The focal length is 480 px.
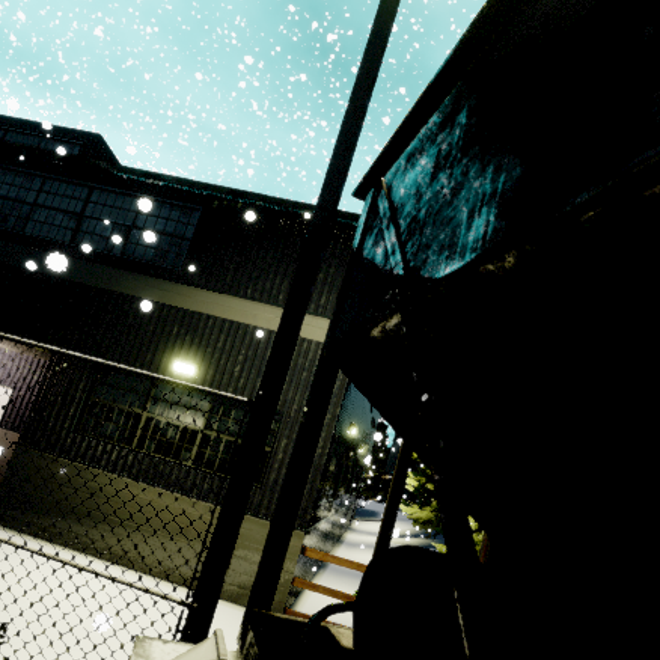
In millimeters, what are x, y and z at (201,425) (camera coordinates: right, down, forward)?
(-2511, 1890, 9251)

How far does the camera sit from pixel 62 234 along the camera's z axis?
1092 cm

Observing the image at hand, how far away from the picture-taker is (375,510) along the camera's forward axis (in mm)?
35134

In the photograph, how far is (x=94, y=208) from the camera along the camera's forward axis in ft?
36.2

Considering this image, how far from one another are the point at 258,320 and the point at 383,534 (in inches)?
284

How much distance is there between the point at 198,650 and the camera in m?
1.94

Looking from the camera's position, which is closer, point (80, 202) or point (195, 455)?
point (195, 455)

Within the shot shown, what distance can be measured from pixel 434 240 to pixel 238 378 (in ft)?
25.9

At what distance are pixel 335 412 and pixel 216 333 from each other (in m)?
2.87

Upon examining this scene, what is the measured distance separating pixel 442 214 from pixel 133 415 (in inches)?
355

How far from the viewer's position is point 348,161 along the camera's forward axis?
5131 mm

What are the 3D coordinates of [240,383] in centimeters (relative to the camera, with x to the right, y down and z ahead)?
(-174, 107, 929)

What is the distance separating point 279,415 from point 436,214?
25.2 feet

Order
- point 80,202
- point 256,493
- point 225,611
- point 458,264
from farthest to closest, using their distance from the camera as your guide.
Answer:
point 80,202 > point 256,493 > point 225,611 > point 458,264

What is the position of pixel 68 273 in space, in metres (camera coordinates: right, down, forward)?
(-5.51, -1.14, 10.43)

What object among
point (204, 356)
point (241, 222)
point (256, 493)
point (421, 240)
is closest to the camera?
point (421, 240)

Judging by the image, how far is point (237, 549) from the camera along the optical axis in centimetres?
831

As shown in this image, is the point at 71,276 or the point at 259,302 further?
the point at 71,276

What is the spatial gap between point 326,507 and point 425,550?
9.35 meters

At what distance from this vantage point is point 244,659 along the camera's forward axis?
2234mm

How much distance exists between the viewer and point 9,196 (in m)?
11.4

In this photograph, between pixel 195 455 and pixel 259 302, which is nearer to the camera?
pixel 195 455

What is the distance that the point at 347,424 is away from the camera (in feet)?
36.1
